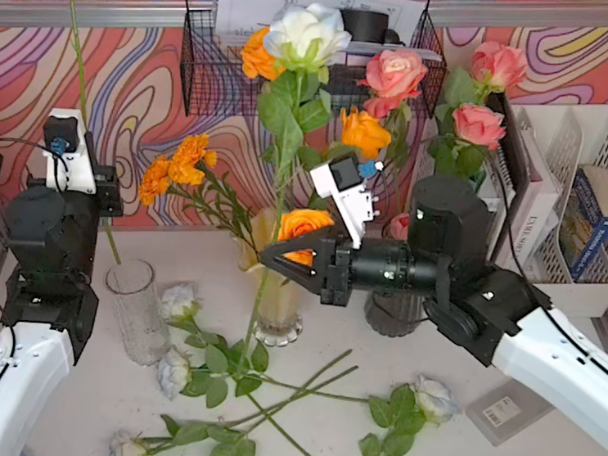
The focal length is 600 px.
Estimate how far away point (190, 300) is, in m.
1.046
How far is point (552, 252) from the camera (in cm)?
110.3
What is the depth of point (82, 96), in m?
1.040
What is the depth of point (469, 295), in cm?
55.1
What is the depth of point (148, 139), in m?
1.108
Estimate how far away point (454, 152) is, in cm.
87.0
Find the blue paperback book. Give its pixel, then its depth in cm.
(585, 230), 102.5 cm
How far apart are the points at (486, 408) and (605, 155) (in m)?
0.519
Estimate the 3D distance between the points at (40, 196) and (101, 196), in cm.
11.4
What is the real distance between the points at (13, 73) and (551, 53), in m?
0.894
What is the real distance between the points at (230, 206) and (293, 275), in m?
0.276
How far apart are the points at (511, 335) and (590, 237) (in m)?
0.603
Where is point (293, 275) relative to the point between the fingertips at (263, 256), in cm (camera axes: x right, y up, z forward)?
3.3, -2.1, -1.5
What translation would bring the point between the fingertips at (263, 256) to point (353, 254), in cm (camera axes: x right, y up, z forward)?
9.3, 0.0, -5.0
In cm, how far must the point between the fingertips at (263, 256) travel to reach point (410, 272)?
16.1
